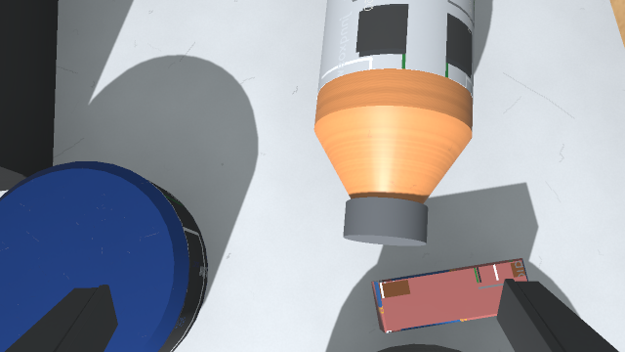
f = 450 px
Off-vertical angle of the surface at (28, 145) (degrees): 0
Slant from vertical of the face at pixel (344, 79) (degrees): 48
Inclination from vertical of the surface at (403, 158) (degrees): 57
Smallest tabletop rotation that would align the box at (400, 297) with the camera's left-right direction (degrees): 9
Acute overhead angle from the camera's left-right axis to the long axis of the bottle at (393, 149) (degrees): 84
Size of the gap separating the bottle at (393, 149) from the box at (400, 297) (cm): 1
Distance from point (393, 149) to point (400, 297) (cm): 6
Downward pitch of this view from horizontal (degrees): 76
